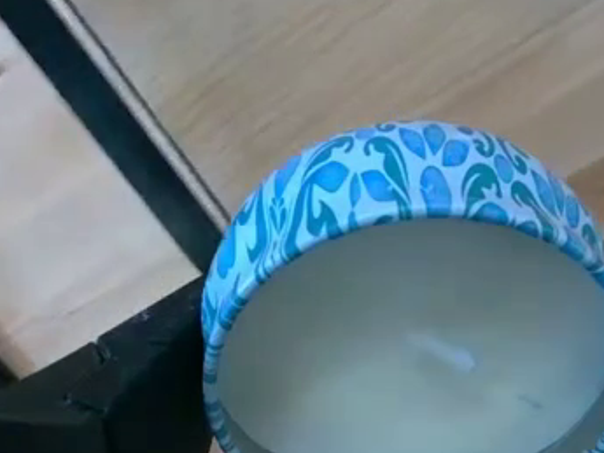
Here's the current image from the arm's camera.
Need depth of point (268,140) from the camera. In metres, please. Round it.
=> Roughly 0.31 metres
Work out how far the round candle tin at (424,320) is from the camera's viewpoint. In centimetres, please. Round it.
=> Roughly 9 centimetres
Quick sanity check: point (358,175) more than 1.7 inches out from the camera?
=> Yes
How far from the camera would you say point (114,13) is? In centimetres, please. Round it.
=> Roughly 29 centimetres
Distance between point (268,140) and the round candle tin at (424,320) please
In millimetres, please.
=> Roughly 232 millimetres
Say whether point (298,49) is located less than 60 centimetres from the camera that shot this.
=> Yes
